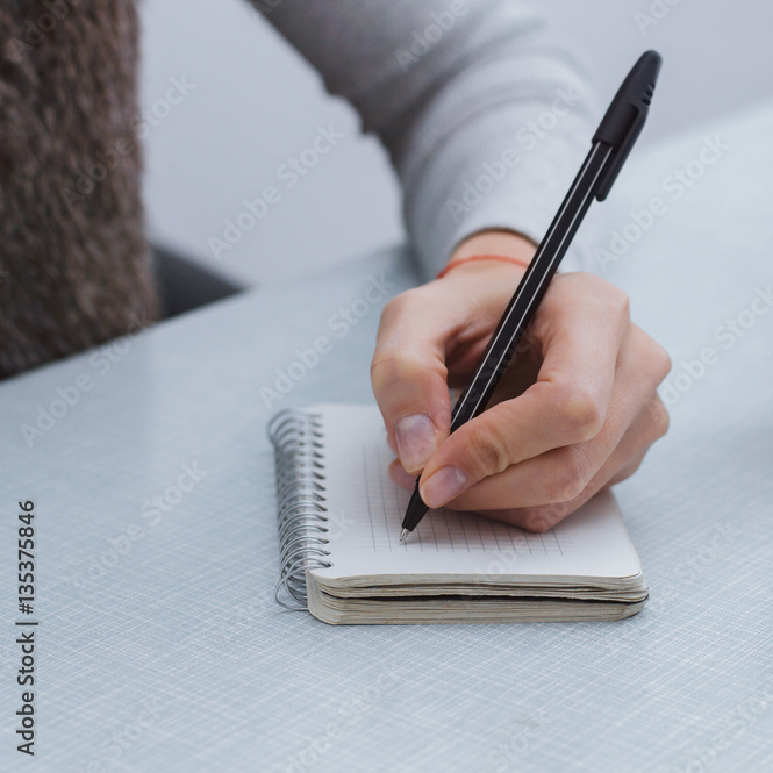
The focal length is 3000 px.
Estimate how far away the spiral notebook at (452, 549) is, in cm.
82.4
